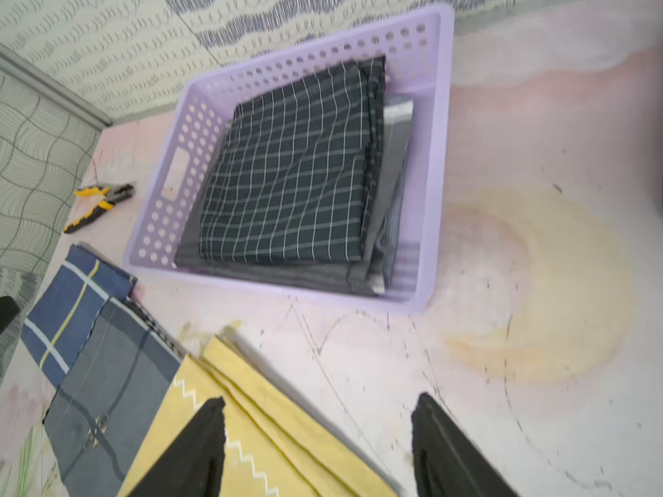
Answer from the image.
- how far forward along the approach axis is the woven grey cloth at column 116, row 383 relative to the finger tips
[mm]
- About 224 millimetres.
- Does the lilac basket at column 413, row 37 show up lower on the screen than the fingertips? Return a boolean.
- False.
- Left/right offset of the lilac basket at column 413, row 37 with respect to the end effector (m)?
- 0.092 metres to the right to line up with the lilac basket at column 413, row 37.
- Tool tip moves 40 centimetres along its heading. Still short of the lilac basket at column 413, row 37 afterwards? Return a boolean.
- False
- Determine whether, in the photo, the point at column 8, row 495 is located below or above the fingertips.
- In the photo, the point at column 8, row 495 is below the fingertips.
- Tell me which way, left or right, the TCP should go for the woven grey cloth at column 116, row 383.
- From what I can see, left.
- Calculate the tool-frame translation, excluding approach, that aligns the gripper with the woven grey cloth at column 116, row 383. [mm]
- The sideways and vertical offset from the gripper's axis to the woven grey cloth at column 116, row 383 is 265 millimetres to the left and 259 millimetres down.
